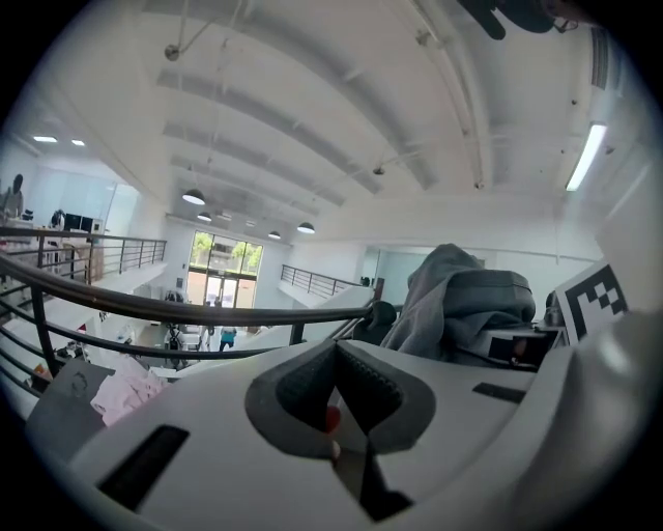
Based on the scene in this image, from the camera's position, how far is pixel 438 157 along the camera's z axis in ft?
7.417

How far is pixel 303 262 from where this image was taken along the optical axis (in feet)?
20.738

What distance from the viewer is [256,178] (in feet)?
13.512

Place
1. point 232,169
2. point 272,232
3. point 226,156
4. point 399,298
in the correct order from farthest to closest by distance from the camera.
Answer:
point 272,232, point 399,298, point 232,169, point 226,156

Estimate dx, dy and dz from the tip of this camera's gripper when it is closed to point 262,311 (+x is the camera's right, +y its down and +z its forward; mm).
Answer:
(-343, 181, 573)

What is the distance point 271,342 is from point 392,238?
3466 millimetres

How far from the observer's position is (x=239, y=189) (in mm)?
4435

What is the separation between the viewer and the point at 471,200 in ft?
8.455

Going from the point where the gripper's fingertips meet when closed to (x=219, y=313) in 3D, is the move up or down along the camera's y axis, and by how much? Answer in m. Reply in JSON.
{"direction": "down", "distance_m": 0.160}

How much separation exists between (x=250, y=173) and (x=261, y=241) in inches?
113.58

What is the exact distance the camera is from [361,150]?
279.8 cm

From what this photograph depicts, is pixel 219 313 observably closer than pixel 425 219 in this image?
Yes

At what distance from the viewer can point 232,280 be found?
5940mm

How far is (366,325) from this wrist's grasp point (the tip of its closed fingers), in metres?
0.836

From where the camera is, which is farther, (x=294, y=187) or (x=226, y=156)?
(x=294, y=187)

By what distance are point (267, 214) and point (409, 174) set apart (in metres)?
5.106

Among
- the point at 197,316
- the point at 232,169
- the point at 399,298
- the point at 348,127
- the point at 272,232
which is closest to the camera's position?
the point at 197,316

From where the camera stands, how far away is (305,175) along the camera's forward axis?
4.074 m

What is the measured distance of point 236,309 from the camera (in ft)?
1.996

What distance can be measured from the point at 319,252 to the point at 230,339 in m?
4.290

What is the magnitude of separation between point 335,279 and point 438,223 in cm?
339.2

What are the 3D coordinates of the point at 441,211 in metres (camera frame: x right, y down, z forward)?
(2.441, -1.153, 3.024)

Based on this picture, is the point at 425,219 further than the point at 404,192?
No

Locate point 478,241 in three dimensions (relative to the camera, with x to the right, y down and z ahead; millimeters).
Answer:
(2846, -414, 2417)

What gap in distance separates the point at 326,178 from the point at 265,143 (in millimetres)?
1830

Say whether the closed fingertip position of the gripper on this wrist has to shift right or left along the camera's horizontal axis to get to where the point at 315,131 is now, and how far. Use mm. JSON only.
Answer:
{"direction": "left", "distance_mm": 354}

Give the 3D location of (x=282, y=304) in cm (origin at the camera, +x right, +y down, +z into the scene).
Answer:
(-223.7, 184.9, 651.5)
